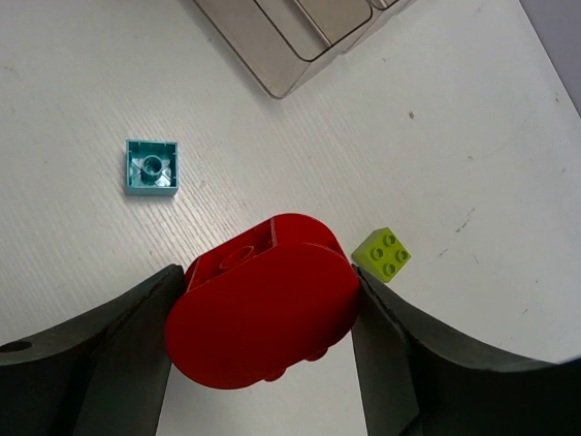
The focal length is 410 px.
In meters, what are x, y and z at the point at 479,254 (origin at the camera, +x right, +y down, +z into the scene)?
(0.175, 0.034, 0.375)

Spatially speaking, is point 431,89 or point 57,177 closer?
point 57,177

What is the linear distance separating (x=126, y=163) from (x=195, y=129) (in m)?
0.055

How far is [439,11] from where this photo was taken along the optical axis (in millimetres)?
409

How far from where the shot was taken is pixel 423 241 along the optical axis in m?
0.354

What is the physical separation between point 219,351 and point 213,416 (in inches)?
6.74

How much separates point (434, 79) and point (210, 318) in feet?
1.168

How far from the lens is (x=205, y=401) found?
26.6 centimetres

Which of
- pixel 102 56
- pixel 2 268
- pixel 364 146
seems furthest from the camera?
pixel 364 146

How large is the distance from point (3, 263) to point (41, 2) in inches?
6.93

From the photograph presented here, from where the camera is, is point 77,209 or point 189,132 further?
point 189,132

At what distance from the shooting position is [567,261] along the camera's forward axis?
41.7 centimetres

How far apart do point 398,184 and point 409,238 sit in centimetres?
4.8

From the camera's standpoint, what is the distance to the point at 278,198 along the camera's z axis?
1.019 feet

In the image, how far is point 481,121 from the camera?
1.329 ft

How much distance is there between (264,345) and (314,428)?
20.2cm

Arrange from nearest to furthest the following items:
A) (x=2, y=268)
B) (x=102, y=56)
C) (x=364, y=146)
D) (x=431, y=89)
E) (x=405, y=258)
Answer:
(x=2, y=268), (x=102, y=56), (x=405, y=258), (x=364, y=146), (x=431, y=89)

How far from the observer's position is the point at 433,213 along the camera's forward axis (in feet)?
1.194

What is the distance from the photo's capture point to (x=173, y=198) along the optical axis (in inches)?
11.08

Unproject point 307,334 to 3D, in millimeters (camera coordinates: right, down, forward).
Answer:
(5, 36, 125)

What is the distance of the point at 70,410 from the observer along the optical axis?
0.069 meters

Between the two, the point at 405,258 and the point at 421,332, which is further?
the point at 405,258

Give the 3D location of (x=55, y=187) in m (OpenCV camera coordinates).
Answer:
(-0.150, -0.019, 0.255)
